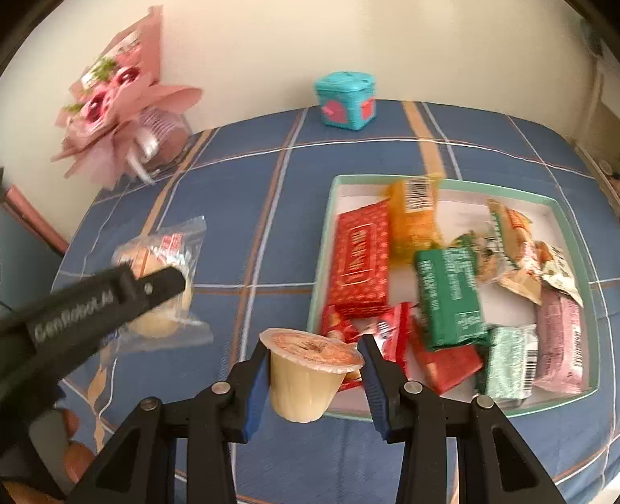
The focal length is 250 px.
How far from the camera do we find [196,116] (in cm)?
47.7

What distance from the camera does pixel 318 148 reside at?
13.81 inches

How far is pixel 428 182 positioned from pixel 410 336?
0.140 meters

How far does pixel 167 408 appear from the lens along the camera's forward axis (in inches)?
2.45

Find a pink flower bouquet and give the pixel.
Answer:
[119, 108]

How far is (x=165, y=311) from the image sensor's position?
0.425ft

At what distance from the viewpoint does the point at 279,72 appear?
398mm

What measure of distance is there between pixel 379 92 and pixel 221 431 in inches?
21.34

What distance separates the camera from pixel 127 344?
0.379ft

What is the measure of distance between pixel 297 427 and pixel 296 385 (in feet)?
0.395

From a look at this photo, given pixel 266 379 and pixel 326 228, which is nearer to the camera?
pixel 266 379

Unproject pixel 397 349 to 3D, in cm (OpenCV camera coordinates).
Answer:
(5.8, 6.3, 14.7)

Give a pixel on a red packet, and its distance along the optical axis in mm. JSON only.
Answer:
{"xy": [361, 256], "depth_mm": 214}

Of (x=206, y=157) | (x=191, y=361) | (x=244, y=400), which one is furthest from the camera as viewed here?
(x=206, y=157)

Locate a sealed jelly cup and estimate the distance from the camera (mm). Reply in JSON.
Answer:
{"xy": [306, 374], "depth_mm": 86}

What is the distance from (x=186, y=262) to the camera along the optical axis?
0.153 meters

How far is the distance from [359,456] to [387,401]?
137mm

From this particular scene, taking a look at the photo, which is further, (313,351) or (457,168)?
(457,168)

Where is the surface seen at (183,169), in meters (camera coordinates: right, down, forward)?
(-0.247, -0.166, 0.424)

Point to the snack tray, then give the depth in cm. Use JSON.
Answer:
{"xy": [445, 184], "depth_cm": 24.2}

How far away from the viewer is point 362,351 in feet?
0.334

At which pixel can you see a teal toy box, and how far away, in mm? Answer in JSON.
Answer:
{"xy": [345, 99], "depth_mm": 323}
